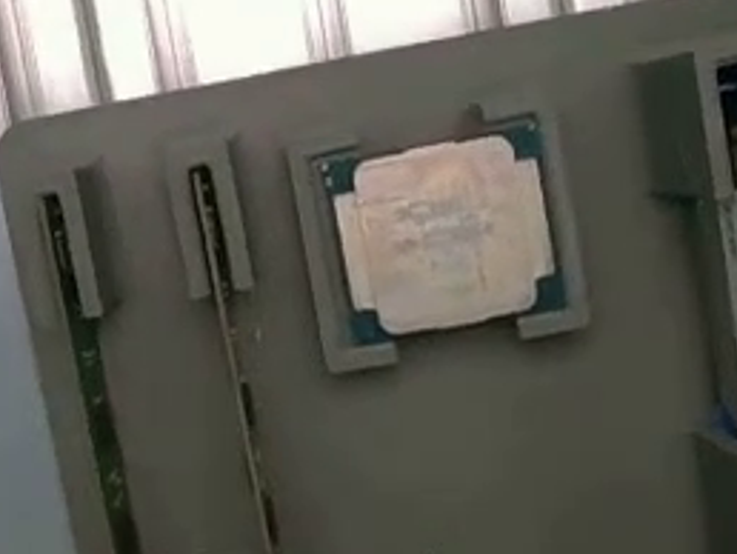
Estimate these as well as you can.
Q1. width of the square processor at pixel (444, 224)?
A1. It's about 4.9 centimetres across.

